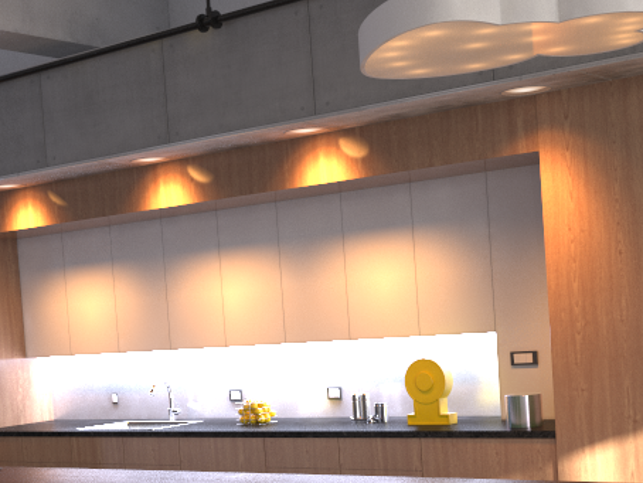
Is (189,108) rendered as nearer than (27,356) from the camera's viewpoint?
Yes

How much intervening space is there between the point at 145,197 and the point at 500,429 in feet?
9.02

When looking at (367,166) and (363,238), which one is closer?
(367,166)

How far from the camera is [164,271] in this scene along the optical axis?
8.51 metres

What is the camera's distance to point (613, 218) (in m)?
6.17

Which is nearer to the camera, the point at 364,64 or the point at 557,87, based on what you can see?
the point at 364,64

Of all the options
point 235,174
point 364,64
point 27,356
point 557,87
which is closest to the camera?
point 364,64

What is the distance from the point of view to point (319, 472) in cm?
712

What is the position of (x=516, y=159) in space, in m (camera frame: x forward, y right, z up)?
(6.70, 1.00, 0.42)

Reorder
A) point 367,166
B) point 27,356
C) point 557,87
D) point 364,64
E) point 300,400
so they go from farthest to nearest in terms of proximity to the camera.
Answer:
point 27,356
point 300,400
point 367,166
point 557,87
point 364,64

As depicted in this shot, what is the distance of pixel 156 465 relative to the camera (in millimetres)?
7835

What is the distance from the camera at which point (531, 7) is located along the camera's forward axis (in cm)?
447

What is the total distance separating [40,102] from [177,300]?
1.63 m

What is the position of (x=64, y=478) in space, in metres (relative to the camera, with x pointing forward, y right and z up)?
(6.29, -1.32, -1.21)

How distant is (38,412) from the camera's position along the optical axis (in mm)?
9341

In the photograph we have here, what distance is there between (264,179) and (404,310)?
44.5 inches

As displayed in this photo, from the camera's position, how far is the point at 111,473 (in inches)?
250

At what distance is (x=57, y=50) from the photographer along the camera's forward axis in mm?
7898

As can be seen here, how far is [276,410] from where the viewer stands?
27.1ft

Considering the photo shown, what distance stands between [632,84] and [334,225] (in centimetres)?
220

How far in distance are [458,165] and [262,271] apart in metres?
1.79

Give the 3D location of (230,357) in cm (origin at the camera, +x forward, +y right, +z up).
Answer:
(849, -62, -79)

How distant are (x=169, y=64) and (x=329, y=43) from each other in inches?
42.3
